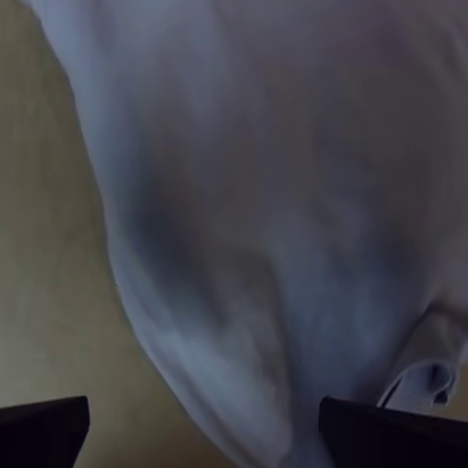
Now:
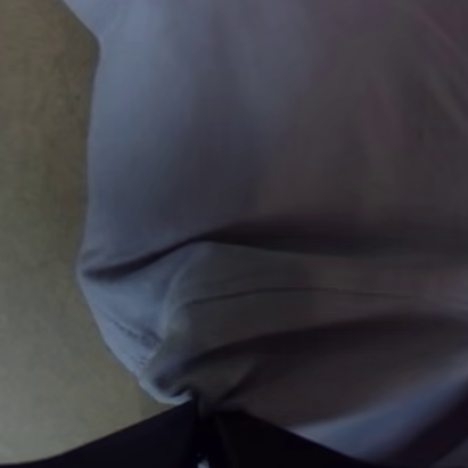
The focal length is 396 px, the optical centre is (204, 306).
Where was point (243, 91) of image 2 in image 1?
[189, 99]
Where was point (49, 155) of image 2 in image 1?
[43, 152]
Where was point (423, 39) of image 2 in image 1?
[337, 47]
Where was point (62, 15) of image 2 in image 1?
[49, 43]
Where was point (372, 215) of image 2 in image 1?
[295, 187]
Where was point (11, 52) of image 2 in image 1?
[11, 73]
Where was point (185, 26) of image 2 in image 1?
[144, 52]
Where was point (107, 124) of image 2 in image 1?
[87, 127]
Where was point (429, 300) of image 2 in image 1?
[351, 253]
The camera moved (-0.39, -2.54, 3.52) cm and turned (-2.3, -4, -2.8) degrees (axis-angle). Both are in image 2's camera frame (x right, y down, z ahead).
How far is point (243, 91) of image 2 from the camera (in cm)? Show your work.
Same point in image 1: (189, 99)
Lens distortion: too large to triangulate
Depth by eye ≈ 11.4 cm
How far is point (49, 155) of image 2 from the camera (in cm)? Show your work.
Same point in image 1: (43, 152)
Lens distortion: too large to triangulate
Depth by eye ≈ 11.6 cm
